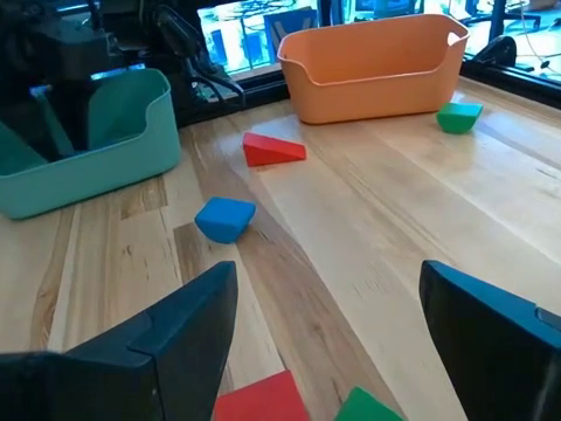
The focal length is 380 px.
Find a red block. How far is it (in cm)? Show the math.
Location: (268, 401)
Opposite edges: (223, 395), (299, 395)
Apparent size = 299 - 223 = 76 px
True size ≈ 3.5 cm
Depth = focal length · true size / apparent size = 380 · 3.5 / 76 = 17.5 cm
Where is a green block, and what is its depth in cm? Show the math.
Location: (457, 116)
Opposite edges: (459, 103), (459, 133)
Apparent size = 133 - 103 = 30 px
True size ≈ 3.1 cm
Depth = focal length · true size / apparent size = 380 · 3.1 / 30 = 39.3 cm
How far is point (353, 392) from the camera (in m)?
0.162
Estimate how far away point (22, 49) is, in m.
0.317
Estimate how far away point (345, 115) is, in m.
0.429
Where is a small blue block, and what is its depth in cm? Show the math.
Location: (226, 214)
Opposite edges: (208, 238), (237, 200)
Apparent size = √((237 - 208)² + (238 - 200)²) = 48 px
True size ≈ 3.7 cm
Depth = focal length · true size / apparent size = 380 · 3.7 / 48 = 29.3 cm
